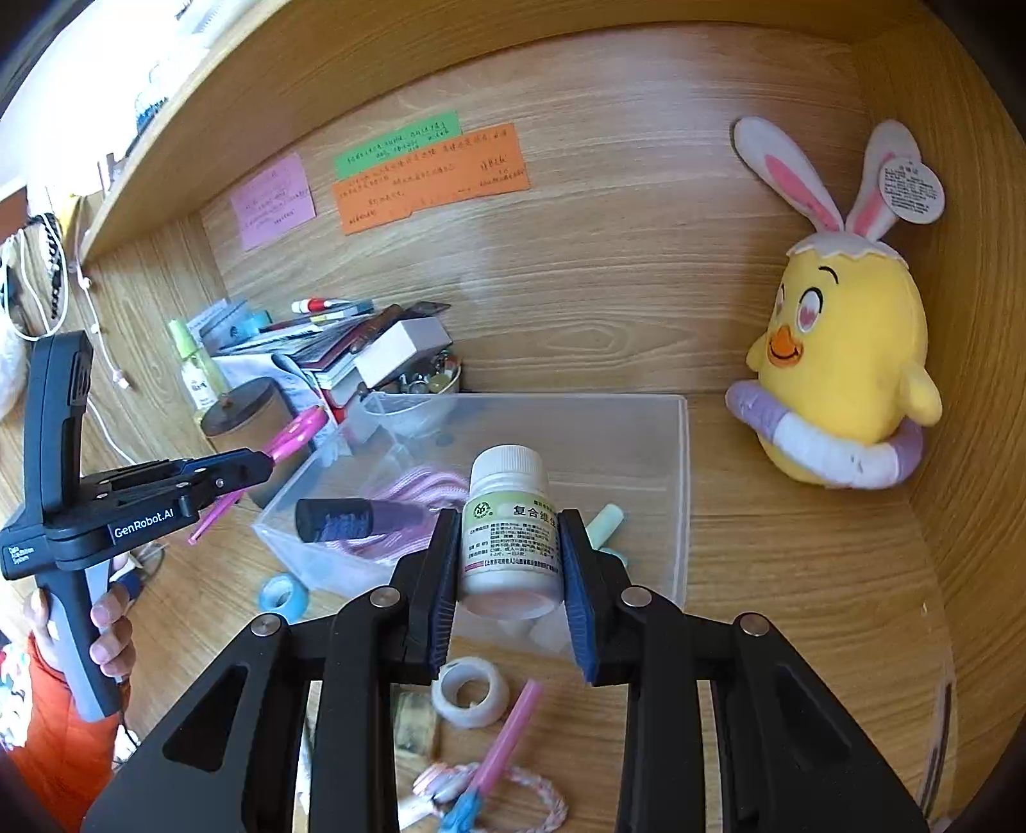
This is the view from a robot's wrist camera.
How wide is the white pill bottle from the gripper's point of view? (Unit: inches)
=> 1.0 inches.
